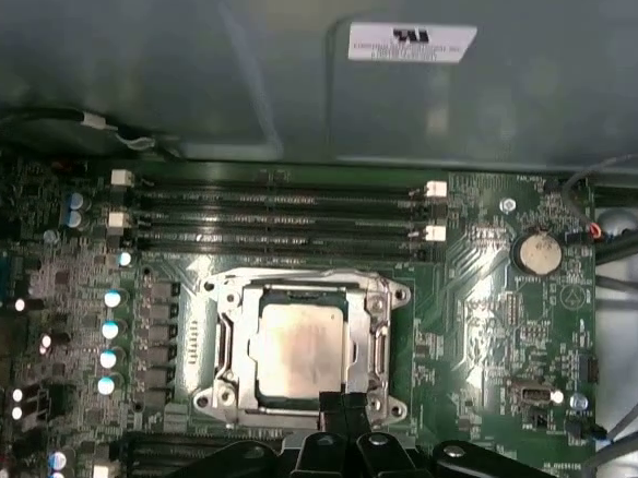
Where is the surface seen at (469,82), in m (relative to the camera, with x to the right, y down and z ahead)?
(0.044, -0.046, 0.129)

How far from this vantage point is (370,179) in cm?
21.6

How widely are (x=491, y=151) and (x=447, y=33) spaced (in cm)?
10.0

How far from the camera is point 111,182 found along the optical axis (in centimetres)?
20.1

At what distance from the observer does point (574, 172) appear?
0.693ft

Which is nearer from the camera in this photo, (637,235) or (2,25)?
(2,25)

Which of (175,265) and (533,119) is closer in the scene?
(533,119)

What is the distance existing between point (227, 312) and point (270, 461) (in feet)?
0.363

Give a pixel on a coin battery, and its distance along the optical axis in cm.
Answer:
[538, 252], 20.8 cm

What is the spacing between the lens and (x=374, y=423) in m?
0.201

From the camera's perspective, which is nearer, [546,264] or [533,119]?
[533,119]

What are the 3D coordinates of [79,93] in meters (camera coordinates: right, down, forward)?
(-0.085, -0.052, 0.153)

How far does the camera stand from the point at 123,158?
22.0cm

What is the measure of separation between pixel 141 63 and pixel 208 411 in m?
0.156

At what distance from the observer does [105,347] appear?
0.691ft

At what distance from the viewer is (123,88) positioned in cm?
14.8

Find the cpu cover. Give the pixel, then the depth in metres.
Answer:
[226, 338], 0.206 metres

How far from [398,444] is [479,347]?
0.115 m

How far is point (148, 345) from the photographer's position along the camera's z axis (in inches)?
8.26
